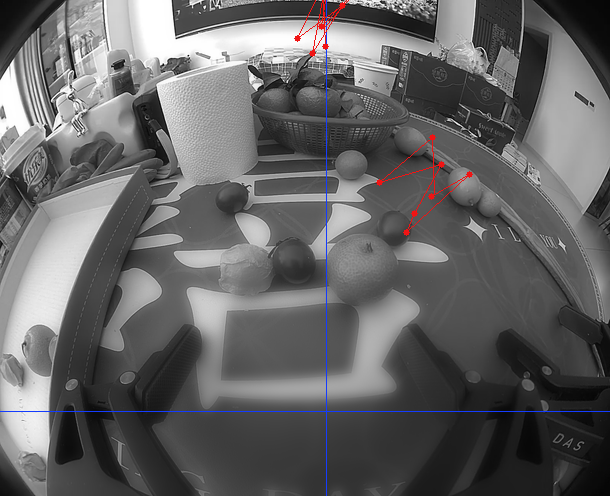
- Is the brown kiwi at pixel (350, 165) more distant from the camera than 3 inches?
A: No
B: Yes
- B
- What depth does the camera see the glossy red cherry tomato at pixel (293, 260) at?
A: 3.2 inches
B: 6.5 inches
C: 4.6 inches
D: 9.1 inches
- C
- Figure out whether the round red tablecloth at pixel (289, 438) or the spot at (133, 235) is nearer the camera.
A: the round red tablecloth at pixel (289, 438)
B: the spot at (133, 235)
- A
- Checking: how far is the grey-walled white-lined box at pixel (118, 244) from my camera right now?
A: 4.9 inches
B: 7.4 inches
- A
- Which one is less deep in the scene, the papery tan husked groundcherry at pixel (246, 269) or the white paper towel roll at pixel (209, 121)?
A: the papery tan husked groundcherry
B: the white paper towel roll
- A
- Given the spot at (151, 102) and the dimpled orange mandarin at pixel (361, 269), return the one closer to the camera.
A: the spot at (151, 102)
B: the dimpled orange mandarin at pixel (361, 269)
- B
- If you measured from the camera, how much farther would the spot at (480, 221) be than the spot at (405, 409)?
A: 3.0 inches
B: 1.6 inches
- A
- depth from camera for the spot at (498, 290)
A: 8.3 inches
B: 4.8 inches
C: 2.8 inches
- B
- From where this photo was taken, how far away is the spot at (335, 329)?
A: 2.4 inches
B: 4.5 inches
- B
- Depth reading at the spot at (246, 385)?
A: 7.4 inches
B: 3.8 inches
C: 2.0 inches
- B
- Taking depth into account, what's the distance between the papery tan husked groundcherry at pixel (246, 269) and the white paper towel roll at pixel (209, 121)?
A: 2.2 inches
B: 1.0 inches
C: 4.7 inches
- C
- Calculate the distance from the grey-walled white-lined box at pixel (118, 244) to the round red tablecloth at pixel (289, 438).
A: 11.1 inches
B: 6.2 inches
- B
